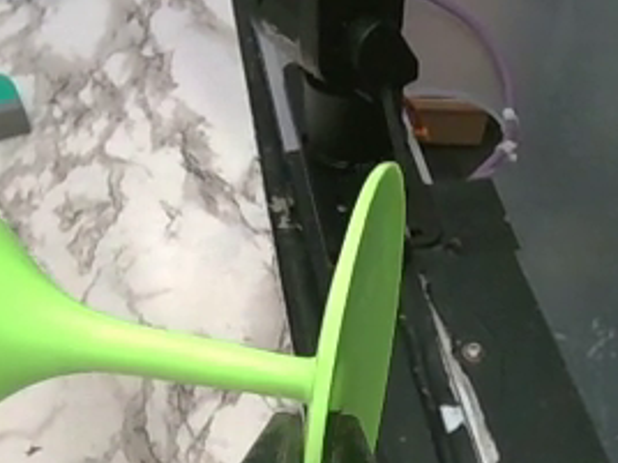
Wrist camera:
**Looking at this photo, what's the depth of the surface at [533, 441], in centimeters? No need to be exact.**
45 centimeters

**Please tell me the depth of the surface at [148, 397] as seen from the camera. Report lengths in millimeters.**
480 millimeters

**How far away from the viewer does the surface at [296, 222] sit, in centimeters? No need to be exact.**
57 centimeters

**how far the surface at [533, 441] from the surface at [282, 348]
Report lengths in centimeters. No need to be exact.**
15 centimeters

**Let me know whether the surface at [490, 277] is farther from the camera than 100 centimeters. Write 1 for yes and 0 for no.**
0

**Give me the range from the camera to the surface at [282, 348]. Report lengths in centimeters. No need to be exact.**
50 centimeters

